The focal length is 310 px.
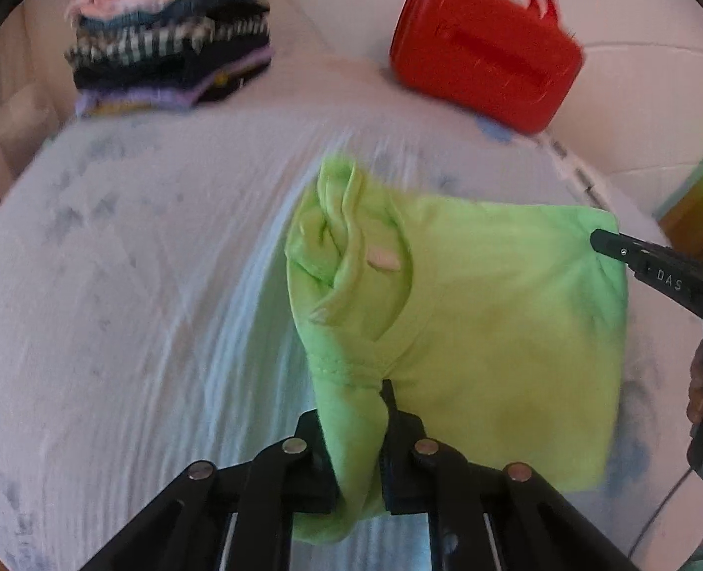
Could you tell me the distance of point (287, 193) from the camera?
26.4 cm

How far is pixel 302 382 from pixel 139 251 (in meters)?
0.176

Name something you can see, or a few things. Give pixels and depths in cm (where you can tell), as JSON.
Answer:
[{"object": "lime-green T-shirt", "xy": [481, 331], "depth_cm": 15.5}, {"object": "red plastic case", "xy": [488, 58]}]

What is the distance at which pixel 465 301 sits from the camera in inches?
6.36

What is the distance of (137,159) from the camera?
26.1 centimetres

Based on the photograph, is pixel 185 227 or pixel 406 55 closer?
pixel 185 227

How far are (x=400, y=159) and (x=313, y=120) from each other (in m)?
0.123

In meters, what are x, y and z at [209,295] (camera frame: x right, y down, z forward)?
(-0.102, 0.006, 0.201)

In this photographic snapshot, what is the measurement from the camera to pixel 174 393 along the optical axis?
163 millimetres

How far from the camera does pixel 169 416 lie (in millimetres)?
154

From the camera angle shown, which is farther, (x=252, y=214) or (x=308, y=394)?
(x=252, y=214)

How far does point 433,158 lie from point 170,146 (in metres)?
0.314

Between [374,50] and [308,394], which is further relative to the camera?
[374,50]

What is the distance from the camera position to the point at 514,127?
1.443ft

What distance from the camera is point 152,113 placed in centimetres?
31.4

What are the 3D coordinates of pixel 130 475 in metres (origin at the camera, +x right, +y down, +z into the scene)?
(-0.146, 0.120, 0.127)

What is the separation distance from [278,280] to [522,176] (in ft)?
1.271

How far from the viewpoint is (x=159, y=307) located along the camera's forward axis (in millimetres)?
189
